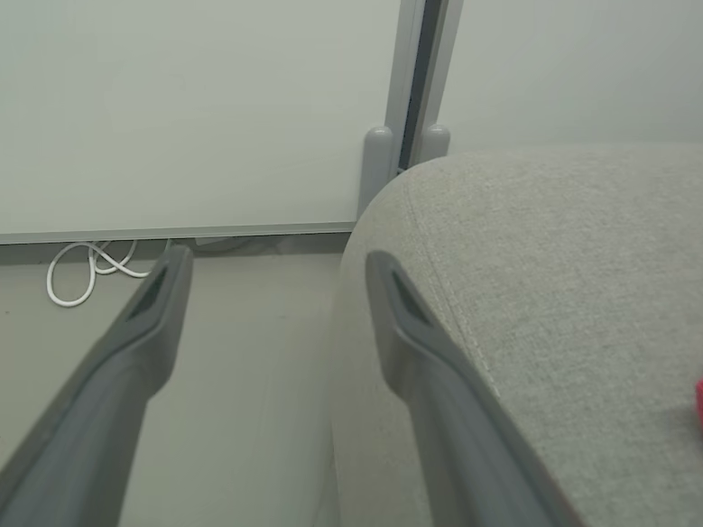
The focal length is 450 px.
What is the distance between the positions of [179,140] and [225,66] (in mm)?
123

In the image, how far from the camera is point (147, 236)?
26.58 inches

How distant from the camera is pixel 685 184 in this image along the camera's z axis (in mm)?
286

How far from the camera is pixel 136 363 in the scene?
0.236 feet

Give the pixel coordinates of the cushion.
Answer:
(574,279)

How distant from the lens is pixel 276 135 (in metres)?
0.602

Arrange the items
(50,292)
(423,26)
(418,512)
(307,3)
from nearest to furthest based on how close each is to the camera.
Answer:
(418,512) < (307,3) < (423,26) < (50,292)

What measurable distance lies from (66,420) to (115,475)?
12 mm

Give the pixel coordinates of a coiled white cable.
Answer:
[97,266]

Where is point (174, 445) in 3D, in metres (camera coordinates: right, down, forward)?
(-0.205, 0.212, 0.496)

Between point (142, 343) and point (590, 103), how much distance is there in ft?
2.372

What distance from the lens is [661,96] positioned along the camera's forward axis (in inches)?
25.90

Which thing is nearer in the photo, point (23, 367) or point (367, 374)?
point (367, 374)

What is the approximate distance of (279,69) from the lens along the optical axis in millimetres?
543

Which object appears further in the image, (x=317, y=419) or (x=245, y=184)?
(x=245, y=184)

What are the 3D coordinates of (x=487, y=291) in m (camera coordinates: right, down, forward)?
(0.064, 0.013, 0.226)

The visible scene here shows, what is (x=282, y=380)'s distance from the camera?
0.579 m

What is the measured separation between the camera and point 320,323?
2.155 feet

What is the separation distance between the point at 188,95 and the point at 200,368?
0.364m
